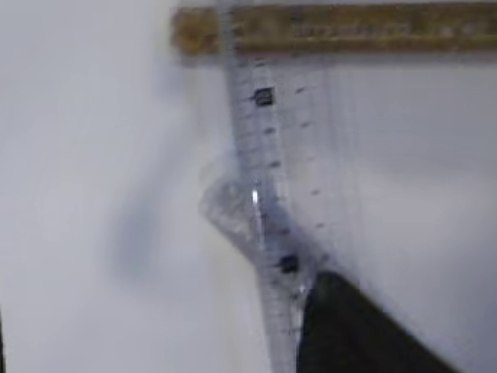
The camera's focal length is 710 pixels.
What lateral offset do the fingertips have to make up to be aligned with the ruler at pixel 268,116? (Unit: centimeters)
Should be 3.8 cm right.
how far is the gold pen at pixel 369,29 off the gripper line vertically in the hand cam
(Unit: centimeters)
Should be 2.0 cm up.
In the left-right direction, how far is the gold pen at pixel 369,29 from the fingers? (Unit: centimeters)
I'd say 6.5 cm right.
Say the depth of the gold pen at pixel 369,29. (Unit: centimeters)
That's 20.3 cm.
